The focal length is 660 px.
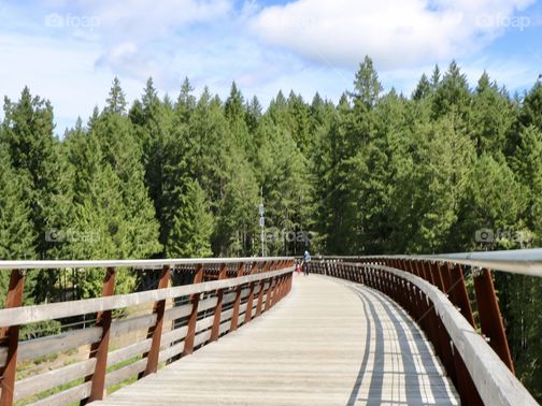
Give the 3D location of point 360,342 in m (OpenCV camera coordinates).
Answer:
(1.40, 2.18, 10.23)

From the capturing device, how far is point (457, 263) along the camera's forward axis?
528cm

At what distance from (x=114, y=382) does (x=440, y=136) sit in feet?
193

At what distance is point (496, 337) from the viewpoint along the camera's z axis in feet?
12.4

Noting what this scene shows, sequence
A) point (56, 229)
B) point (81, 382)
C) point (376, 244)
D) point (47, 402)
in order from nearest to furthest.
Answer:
1. point (47, 402)
2. point (81, 382)
3. point (56, 229)
4. point (376, 244)

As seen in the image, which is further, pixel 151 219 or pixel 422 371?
pixel 151 219

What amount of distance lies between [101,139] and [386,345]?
245 feet

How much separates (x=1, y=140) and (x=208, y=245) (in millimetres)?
25419

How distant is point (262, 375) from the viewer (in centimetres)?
754

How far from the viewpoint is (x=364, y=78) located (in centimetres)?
7819

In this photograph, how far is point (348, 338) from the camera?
10.7 m

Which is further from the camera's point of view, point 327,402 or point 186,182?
point 186,182

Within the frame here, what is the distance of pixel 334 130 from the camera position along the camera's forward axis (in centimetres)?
8064

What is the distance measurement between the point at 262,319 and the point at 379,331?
3973 mm

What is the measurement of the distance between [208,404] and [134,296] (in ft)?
4.35

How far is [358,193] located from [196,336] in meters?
62.3

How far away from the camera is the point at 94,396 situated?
624 centimetres

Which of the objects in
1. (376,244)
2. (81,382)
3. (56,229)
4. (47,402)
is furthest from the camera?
(376,244)

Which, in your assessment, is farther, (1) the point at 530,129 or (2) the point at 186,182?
(2) the point at 186,182

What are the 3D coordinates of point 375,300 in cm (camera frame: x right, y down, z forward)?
(314, 292, 1969)

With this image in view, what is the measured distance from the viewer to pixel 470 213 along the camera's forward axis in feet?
189

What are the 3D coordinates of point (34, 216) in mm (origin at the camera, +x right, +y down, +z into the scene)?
(-22083, 1303, 62034)

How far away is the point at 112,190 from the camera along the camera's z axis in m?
66.9
